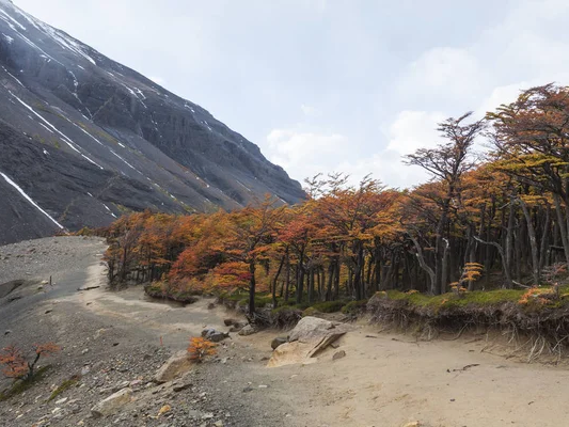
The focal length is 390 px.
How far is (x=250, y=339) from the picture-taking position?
60.6ft

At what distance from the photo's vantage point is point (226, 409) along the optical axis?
344 inches

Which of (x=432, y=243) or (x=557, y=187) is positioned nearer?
(x=557, y=187)

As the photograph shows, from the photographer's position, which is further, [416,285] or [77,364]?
[416,285]

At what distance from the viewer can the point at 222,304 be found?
2718 cm

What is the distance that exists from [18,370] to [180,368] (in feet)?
26.5

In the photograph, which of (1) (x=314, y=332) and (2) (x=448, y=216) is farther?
(2) (x=448, y=216)

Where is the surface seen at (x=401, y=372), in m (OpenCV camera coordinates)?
(2.97, 4.02, 9.95)

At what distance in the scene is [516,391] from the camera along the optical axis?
740 cm

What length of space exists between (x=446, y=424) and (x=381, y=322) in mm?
9603

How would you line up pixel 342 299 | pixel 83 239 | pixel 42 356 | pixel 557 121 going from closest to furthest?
pixel 557 121, pixel 42 356, pixel 342 299, pixel 83 239

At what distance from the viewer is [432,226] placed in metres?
21.1

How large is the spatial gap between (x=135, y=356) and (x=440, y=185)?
1534 centimetres

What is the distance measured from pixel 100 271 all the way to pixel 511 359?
48794mm

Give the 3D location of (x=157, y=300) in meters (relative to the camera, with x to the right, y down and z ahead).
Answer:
(-10.79, 7.40, 32.81)

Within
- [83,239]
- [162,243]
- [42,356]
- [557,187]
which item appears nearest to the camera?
[557,187]

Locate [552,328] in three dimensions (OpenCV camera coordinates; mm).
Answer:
(6741, 2894, 9974)

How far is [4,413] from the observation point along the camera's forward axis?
1330cm

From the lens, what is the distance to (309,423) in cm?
759

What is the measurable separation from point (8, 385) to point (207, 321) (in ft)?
33.4

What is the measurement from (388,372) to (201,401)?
477 centimetres

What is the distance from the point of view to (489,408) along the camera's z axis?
22.2 ft

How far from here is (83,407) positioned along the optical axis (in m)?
11.6
